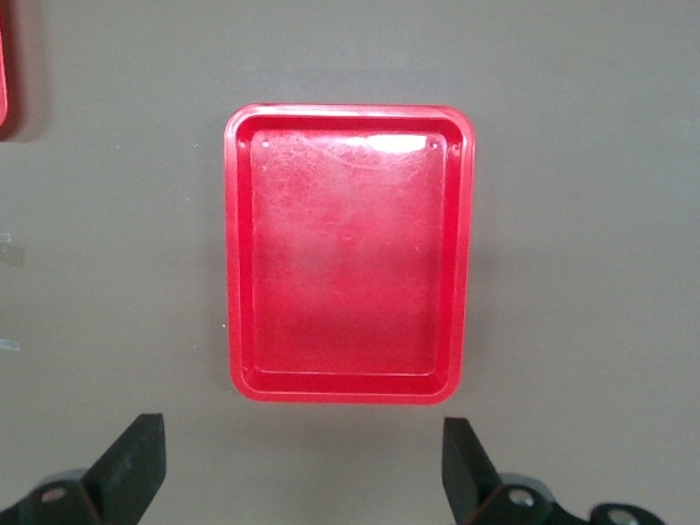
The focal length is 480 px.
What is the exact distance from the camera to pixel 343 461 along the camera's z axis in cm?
59.5

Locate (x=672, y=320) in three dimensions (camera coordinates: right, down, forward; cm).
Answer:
(37.9, 6.8, 56.1)

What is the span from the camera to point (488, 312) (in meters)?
0.56

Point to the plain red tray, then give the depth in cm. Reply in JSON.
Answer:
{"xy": [349, 253], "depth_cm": 54.5}

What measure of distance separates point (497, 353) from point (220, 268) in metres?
0.34

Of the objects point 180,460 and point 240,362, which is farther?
point 180,460

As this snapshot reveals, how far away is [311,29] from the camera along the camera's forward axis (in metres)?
0.50

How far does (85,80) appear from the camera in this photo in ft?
1.67

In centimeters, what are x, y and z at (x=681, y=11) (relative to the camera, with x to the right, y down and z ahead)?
(34.9, -26.5, 49.9)

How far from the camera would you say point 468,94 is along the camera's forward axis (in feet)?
1.69

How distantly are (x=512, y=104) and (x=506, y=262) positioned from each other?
175 mm

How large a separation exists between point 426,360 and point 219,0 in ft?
1.52

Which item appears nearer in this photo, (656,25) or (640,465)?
(656,25)

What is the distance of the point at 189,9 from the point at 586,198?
0.48m

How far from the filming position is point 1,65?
0.48 metres

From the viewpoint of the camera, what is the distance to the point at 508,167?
0.53 m

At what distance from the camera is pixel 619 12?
1.636 ft

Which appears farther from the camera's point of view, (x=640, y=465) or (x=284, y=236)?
(x=640, y=465)
